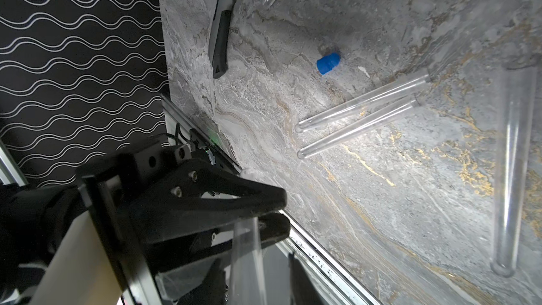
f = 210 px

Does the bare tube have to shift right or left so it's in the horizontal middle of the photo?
left

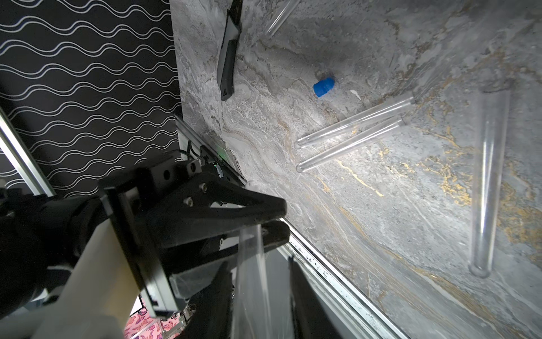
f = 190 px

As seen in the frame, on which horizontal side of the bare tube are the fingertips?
left

